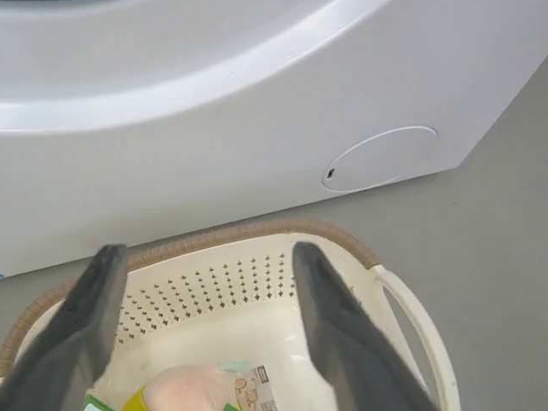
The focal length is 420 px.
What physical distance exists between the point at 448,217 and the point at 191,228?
11.70 inches

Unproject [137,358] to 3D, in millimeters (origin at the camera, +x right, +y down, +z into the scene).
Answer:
(-145, 163, 418)

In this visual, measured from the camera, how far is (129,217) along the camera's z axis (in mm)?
391

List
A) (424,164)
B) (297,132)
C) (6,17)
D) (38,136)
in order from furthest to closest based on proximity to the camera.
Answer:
(424,164) > (297,132) > (38,136) > (6,17)

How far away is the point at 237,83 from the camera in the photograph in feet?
0.919

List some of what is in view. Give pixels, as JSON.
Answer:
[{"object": "cream basket", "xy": [419, 318]}]

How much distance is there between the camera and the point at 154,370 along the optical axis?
414 mm

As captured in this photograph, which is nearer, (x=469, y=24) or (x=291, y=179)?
(x=469, y=24)

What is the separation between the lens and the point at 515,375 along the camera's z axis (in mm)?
431

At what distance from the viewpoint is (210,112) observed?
0.962ft

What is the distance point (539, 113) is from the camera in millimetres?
578

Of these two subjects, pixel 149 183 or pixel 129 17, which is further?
pixel 149 183

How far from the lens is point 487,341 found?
446 mm

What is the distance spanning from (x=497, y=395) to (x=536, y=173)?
0.268m

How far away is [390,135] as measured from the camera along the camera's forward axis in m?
0.392

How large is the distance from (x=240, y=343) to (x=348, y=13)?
12.61 inches

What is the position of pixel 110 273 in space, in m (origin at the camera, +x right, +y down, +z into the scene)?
(-0.039, 0.016, 0.095)

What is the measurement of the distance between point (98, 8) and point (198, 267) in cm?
20.3
